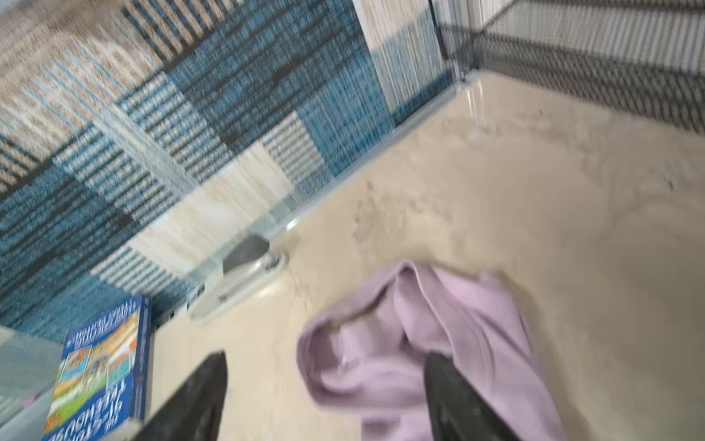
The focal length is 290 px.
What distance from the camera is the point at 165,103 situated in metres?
0.345

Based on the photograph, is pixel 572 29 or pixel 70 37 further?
pixel 572 29

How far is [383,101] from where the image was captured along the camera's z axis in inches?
19.56

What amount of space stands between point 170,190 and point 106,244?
123mm

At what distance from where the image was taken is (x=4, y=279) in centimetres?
36.3

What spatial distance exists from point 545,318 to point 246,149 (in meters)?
0.400

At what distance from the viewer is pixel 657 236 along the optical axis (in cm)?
26.4

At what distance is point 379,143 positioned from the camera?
543mm

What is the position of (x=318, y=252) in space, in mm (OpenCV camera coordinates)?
(-47, 40, 393)

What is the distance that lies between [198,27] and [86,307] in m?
0.442

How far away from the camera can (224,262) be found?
380 millimetres

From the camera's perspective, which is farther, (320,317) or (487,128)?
(487,128)

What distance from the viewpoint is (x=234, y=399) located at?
0.325 meters

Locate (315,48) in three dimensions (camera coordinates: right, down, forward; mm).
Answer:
(-54, -225, 396)

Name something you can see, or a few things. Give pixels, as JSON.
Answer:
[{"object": "cloth", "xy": [471, 354]}]

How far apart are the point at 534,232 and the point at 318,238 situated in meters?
0.247

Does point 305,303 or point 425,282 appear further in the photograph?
point 305,303

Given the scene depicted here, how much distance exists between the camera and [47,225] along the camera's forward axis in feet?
1.163
